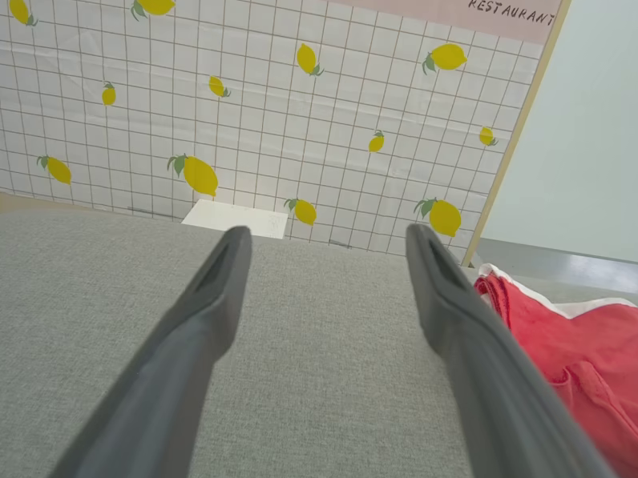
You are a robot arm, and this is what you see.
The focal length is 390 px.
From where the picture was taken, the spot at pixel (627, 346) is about 27.6 cm away.
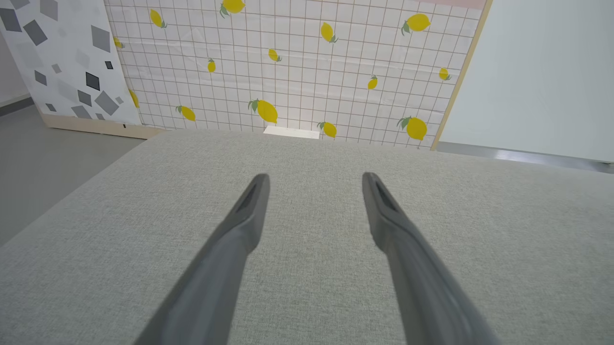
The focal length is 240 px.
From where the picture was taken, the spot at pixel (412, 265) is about 6.4 cm away.
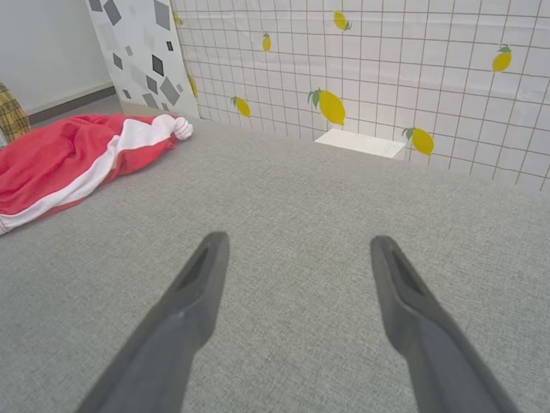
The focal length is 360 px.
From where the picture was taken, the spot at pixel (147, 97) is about 148.9 cm away.
